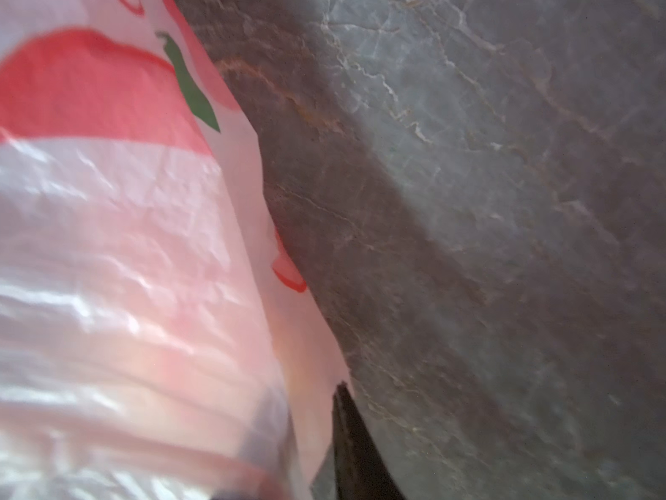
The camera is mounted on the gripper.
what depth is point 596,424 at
roughly 175 mm
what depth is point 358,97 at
roughly 172 mm
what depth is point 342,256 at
roughly 170 mm
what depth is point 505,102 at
roughly 177 mm
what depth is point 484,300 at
roughly 173 mm
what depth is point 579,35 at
roughly 180 mm
